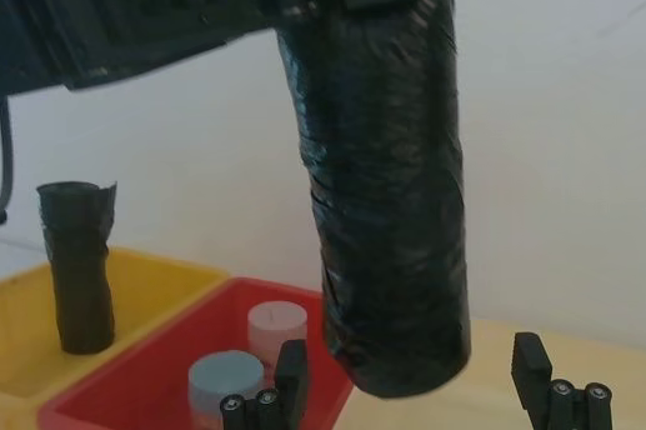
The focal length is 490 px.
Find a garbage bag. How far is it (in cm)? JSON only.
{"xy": [384, 191], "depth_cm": 12.6}
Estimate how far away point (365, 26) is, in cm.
12.6
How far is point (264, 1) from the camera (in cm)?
11.7
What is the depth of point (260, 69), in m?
0.495
